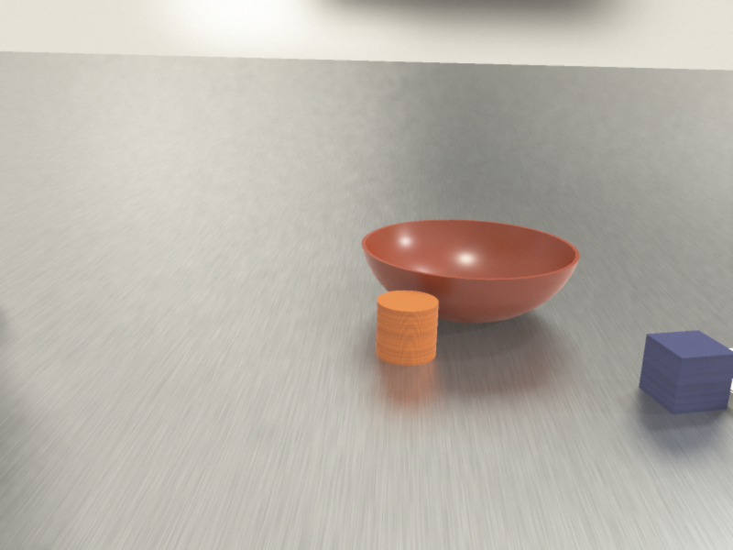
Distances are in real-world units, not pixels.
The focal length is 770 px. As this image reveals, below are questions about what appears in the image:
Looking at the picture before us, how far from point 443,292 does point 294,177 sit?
62.1cm

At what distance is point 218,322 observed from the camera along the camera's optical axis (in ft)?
1.88

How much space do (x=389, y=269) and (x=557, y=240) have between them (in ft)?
0.53

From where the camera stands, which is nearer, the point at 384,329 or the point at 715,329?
the point at 384,329

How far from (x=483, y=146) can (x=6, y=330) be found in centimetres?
105.5

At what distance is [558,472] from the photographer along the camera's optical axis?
39.0cm

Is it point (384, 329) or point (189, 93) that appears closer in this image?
point (384, 329)

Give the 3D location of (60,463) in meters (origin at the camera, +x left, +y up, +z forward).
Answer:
(0.155, -0.095, 0.388)

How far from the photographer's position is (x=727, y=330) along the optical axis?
582mm

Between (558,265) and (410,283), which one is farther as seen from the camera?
(558,265)

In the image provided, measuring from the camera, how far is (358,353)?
20.69 inches

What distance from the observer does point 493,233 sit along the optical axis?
0.68m

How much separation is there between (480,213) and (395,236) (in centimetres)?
29.6

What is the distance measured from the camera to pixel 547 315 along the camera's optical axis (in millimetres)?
602

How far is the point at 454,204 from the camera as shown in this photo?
38.10 inches

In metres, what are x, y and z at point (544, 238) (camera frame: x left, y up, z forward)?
(-0.150, 0.030, 0.644)

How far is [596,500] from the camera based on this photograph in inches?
14.50

